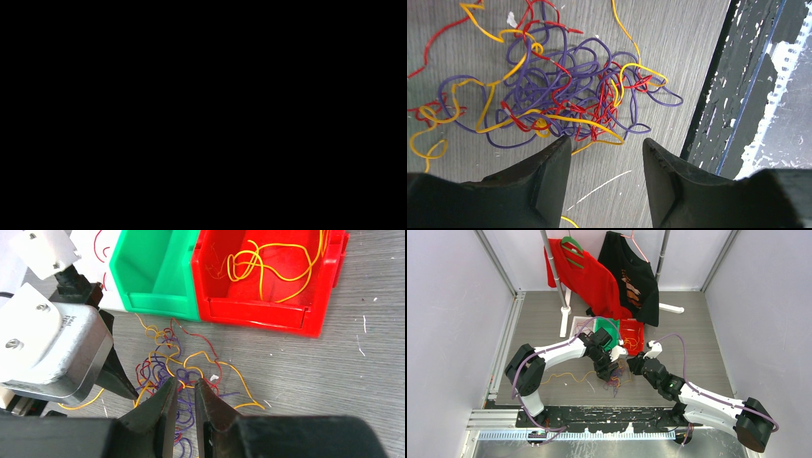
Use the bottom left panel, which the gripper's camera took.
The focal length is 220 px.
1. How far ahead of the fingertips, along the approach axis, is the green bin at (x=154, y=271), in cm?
22.5 centimetres
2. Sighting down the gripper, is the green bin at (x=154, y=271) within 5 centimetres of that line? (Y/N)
N
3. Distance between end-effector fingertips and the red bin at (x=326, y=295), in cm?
12.7 centimetres
